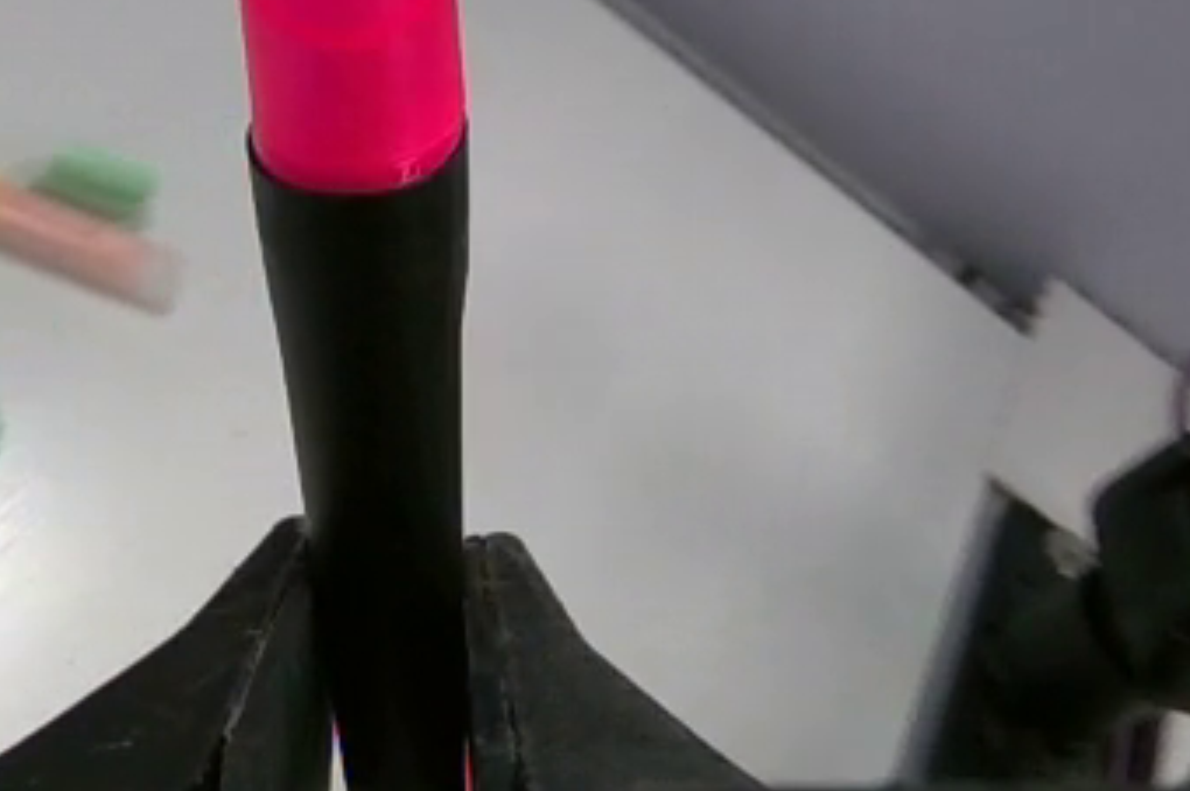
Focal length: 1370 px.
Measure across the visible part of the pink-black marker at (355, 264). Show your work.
Physical size ≈ 1.5 cm
Edges: (266, 274), (464, 254)
Size in the image = √((464 - 266)² + (274 - 254)²) = 199 px
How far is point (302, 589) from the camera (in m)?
0.121
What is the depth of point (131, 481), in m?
0.470
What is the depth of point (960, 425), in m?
0.694
